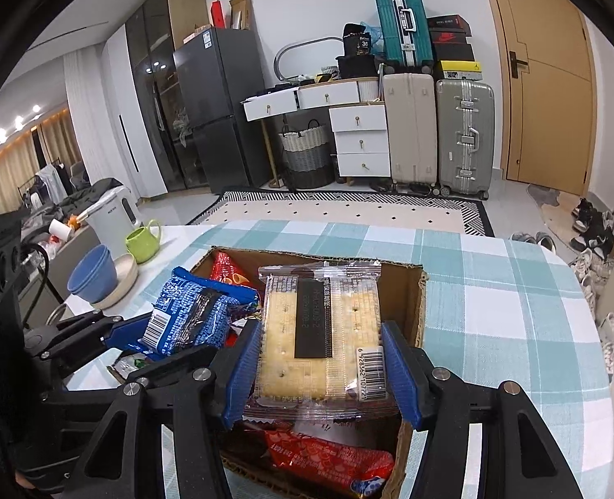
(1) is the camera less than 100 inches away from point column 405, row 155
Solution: yep
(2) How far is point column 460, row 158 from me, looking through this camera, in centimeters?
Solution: 134.5 centimeters
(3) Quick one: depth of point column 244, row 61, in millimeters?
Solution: 1978 millimeters
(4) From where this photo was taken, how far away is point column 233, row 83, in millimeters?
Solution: 1973 millimeters
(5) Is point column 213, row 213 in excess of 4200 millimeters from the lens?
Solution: nope
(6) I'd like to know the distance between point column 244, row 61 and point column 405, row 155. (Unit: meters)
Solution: 1.863 meters
